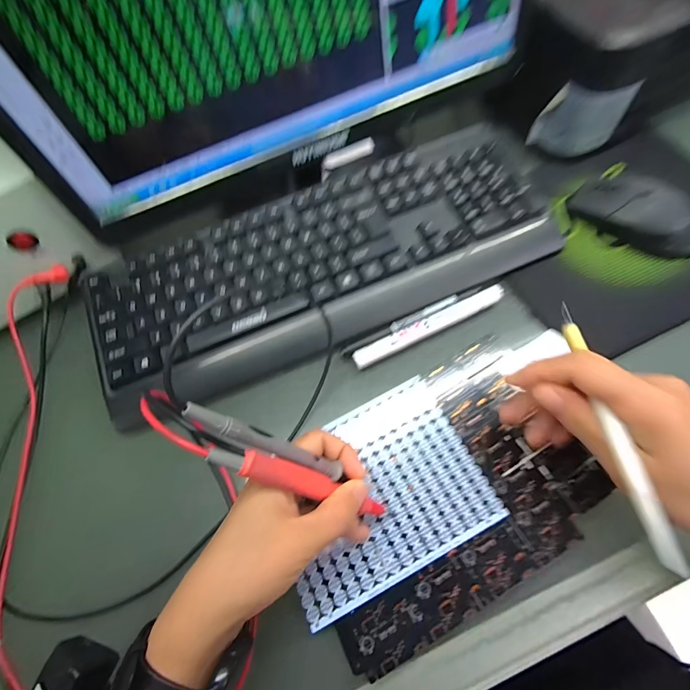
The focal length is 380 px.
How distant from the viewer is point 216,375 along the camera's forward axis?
0.334 meters

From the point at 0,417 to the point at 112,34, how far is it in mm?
343

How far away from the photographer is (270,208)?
0.368 metres

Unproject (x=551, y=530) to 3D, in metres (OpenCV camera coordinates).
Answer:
(0.141, 0.127, 0.257)

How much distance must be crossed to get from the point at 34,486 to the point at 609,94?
61.4 centimetres

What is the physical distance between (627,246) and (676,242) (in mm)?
36

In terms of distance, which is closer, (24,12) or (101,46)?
(24,12)

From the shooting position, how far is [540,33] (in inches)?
13.59

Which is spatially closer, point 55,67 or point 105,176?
point 55,67

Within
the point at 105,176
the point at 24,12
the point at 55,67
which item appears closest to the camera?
the point at 24,12

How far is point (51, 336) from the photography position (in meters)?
0.359

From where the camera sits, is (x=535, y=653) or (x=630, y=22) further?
(x=630, y=22)

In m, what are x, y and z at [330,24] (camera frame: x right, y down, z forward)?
(-0.011, -0.247, 0.289)

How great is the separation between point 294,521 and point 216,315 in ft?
0.644

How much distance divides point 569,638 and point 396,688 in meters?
0.117

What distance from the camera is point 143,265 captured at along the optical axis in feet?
1.175

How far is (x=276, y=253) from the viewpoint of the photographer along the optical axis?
1.151ft

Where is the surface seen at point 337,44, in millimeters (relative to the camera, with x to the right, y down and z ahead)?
(-6, -242, 302)

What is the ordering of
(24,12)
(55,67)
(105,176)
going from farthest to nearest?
(105,176) > (55,67) > (24,12)

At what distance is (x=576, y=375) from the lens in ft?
0.688

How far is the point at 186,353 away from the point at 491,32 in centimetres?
39.7

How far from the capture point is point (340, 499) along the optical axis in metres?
0.225

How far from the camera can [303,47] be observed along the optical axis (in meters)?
0.294
